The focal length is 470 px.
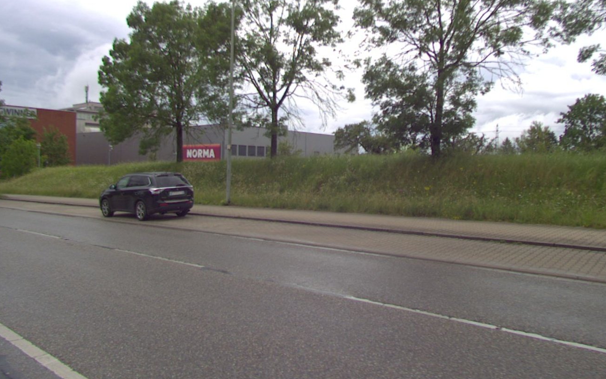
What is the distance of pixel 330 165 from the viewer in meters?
22.2

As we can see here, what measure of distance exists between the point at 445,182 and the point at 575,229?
21.1 ft

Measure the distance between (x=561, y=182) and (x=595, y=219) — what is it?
3.80 m

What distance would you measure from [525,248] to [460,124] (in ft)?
30.9

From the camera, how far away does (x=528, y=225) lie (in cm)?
1233

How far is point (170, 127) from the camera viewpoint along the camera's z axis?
105ft

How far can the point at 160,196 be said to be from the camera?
16159mm

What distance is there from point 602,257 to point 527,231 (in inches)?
107

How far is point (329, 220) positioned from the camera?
47.7 feet

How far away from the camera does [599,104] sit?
72.5m

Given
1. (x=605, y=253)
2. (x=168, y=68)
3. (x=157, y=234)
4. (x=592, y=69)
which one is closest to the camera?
(x=605, y=253)

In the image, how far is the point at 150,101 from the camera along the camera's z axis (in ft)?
113

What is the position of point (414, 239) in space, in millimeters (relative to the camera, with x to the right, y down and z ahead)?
(2655, 1142, 11081)

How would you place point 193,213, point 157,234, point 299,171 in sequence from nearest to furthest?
point 157,234 → point 193,213 → point 299,171

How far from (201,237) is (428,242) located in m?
5.72

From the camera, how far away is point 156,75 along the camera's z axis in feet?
94.4

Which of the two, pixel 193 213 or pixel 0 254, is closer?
pixel 0 254

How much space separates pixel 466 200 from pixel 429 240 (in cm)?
415

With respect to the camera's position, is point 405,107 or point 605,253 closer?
point 605,253

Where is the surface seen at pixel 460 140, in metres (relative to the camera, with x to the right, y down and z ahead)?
(6.83, -2.07, 19.81)

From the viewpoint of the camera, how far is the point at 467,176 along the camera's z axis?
17.3 m

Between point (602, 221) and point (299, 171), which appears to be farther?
point (299, 171)

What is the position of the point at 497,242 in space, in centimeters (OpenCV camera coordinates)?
(425, 113, 1012)
